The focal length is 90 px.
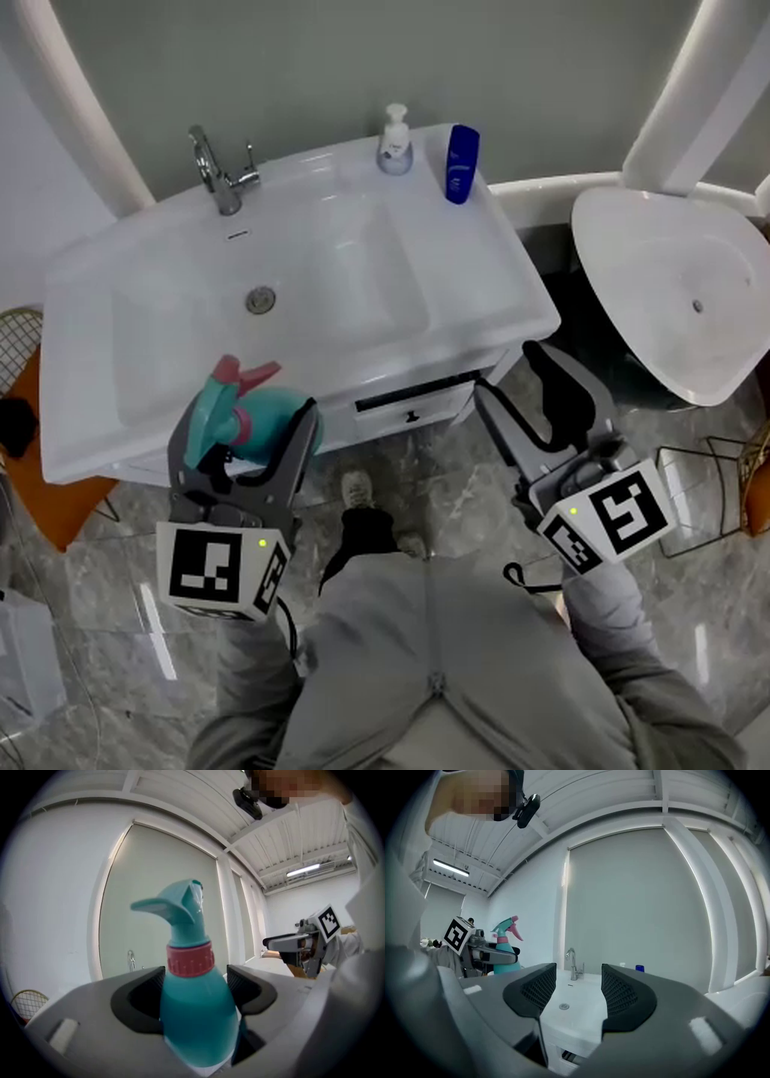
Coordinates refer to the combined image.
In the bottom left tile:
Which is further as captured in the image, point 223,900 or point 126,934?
point 223,900

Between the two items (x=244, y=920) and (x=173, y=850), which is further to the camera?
(x=244, y=920)

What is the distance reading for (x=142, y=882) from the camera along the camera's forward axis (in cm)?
74.7

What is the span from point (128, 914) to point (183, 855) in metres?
1.114

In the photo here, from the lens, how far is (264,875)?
7.149 feet

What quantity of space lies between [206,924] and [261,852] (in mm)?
2428

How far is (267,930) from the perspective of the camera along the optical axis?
239.8 cm

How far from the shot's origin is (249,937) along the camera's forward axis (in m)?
1.766

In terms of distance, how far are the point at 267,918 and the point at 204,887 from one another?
2.737m

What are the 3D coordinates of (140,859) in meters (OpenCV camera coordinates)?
(-0.553, -0.667, 0.762)

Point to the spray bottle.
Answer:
(196,1010)

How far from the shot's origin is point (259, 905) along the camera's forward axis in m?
2.346

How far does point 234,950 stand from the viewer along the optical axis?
1241mm

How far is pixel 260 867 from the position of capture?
6.944ft

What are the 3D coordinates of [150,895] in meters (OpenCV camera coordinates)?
(-0.401, -0.265, 0.780)

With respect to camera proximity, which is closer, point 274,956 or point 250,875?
point 274,956

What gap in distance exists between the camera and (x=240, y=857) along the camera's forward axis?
5.464 ft

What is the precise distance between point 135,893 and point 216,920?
1.036m
